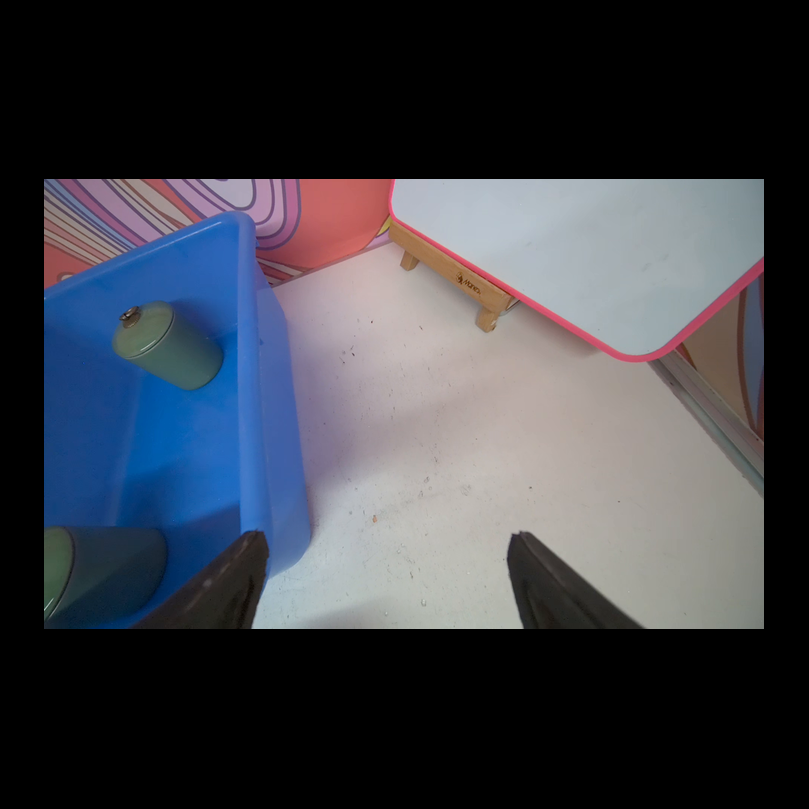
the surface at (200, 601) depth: 2.7 inches
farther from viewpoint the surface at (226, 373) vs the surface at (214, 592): The surface at (226, 373)
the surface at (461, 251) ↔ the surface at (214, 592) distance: 13.4 inches
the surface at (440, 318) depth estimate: 13.4 inches
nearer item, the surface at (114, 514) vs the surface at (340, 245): The surface at (114, 514)
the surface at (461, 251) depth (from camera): 11.8 inches
